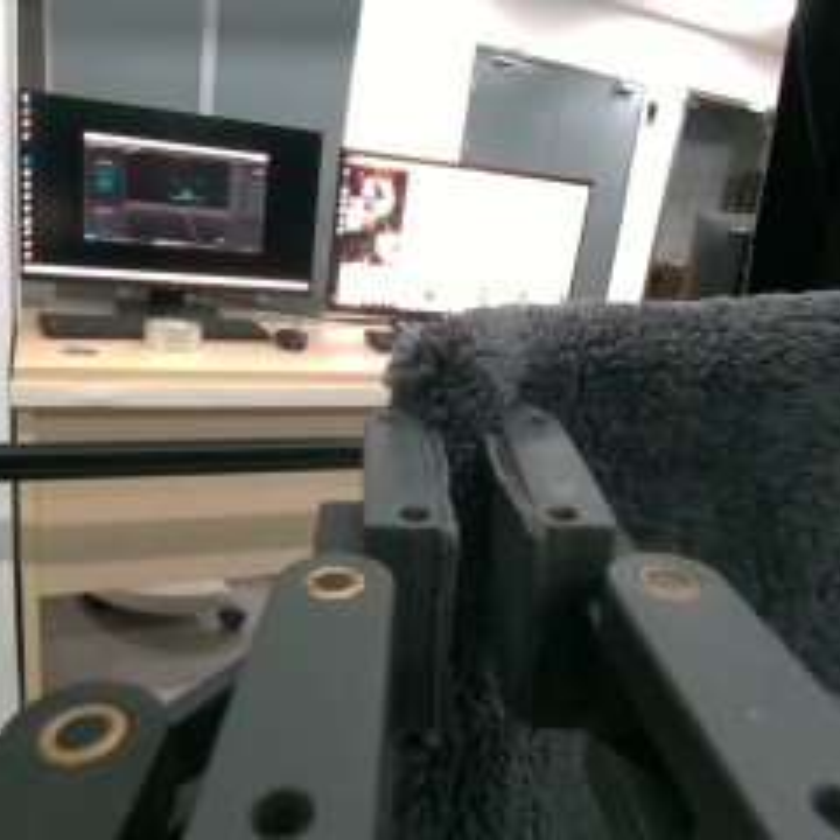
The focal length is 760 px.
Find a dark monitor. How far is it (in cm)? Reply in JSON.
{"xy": [162, 194], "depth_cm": 155.2}
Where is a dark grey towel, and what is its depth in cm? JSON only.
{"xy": [778, 418], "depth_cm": 14.4}
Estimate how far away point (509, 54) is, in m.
4.502
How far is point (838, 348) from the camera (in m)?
0.143
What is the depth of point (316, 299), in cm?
178.3
